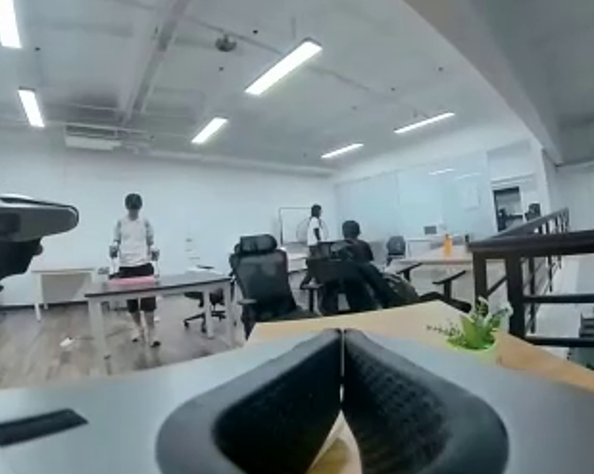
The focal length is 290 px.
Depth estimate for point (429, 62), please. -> approx. 365 centimeters
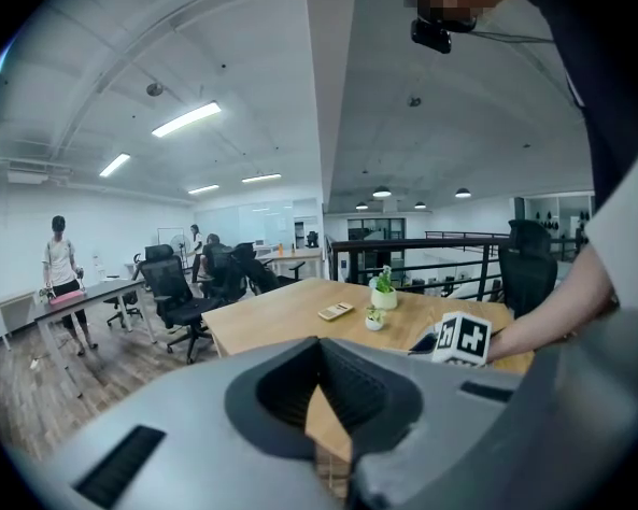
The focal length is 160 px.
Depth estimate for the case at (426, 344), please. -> approx. 29 centimeters
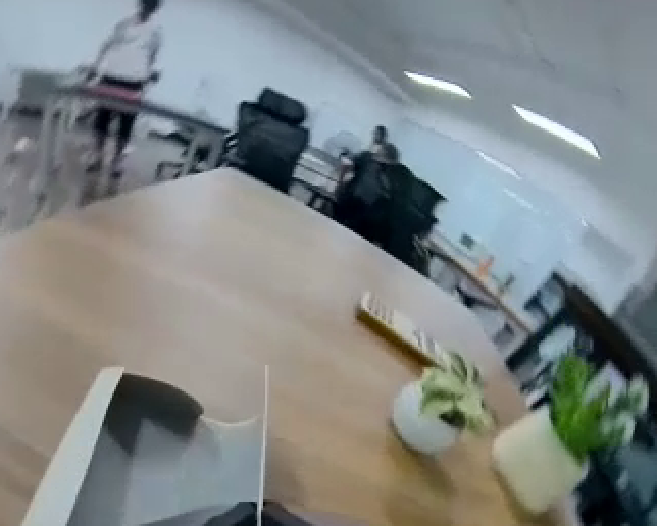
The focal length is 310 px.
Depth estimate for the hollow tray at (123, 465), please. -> approx. 10 centimeters
